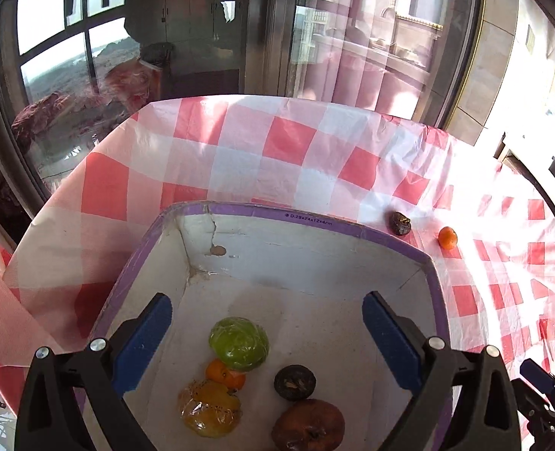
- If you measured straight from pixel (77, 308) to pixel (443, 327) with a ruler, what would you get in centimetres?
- 29.1 cm.
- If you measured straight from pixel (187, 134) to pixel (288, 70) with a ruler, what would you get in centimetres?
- 19.1 cm.
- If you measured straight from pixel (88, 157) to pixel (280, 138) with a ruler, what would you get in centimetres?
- 21.5 cm.
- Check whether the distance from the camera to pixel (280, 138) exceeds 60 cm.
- No.
